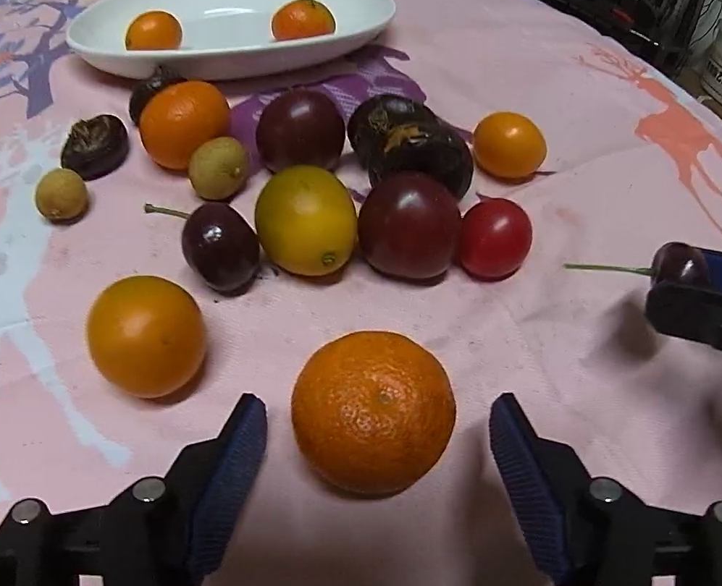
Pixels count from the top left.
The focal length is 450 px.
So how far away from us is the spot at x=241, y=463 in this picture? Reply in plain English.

The depth of the spot at x=241, y=463 is 3.9in.

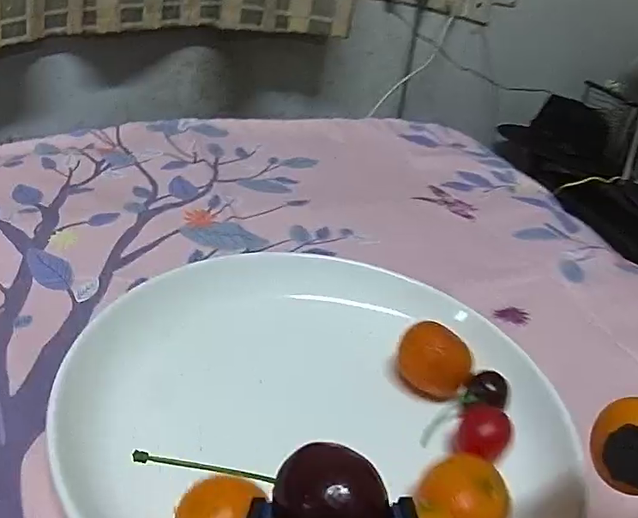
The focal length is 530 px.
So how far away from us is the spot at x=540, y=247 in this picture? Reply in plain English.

The depth of the spot at x=540, y=247 is 18.8in.

